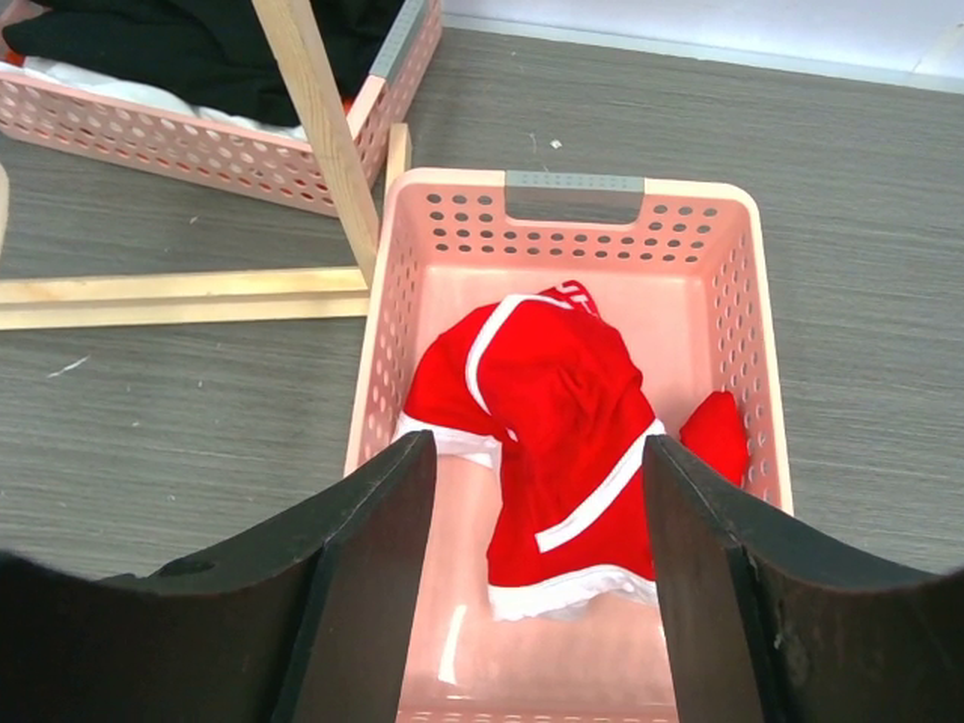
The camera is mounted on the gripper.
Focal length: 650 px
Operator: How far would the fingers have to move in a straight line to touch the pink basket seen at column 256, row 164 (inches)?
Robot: Estimated at 13.8in.
